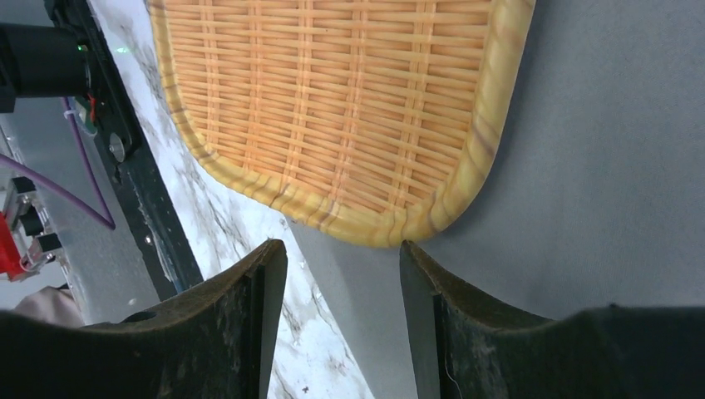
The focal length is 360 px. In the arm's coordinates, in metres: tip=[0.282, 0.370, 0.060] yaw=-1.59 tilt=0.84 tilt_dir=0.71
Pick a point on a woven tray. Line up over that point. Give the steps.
Woven tray: at (338, 97)
Spot straight below the gripper: (363, 235)
Offset right in the picture ~ -0.021 m
Offset up in the picture ~ 0.059 m
Picture right, in the arm's axes = (cos(yaw), sin(yaw)) = (cos(-1.59), sin(-1.59)) = (-0.019, -1.000)
Picture up, in the arm's axes = (-sin(yaw), cos(yaw)) = (1.000, -0.019)
Move = offset right * picture right + offset up * picture up = -0.021 * (-0.019, -1.000) + 0.059 * (1.000, -0.019) = (0.059, 0.020) m
Target = tip + move = (0.282, 0.370) + (0.059, 0.020) = (0.341, 0.390) m
Distance to move = sqrt(0.059**2 + 0.020**2) = 0.062 m
Already lined up (within 0.02 m)? 0.062 >= 0.02, so no
